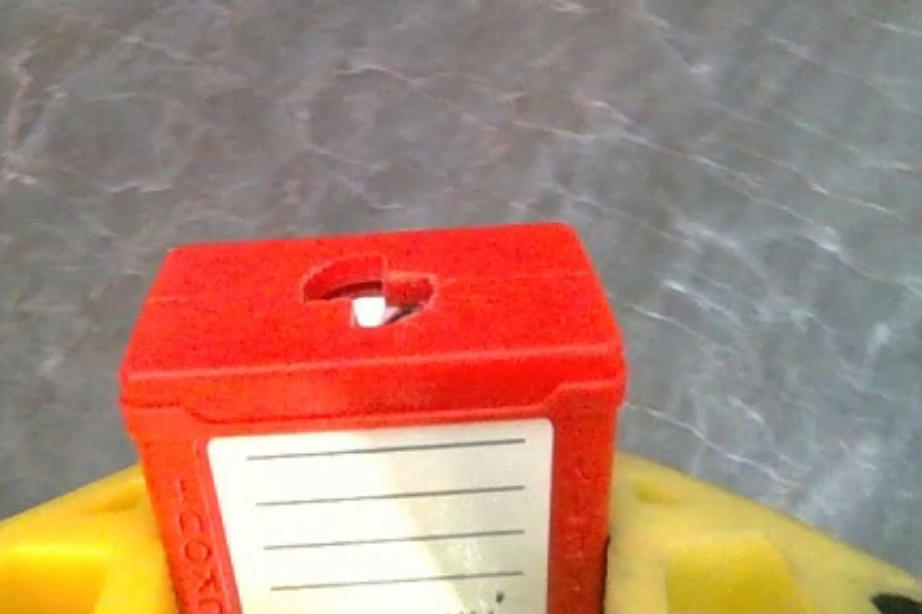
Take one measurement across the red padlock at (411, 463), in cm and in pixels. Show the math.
Physical span ≈ 3.7 cm
Edge pixels: (142, 463), (610, 463)
Span in the image = 610 - 142 = 468 px
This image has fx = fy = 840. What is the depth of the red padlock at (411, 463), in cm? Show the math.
Distance = focal length × physical span / span in the image = 840 × 3.7 / 468 = 6.6 cm
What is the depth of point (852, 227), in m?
0.179
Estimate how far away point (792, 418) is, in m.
0.170
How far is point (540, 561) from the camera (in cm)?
7.0
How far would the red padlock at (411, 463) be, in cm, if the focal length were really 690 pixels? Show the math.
Distance = focal length × physical span / span in the image = 690 × 3.7 / 468 = 5.5 cm
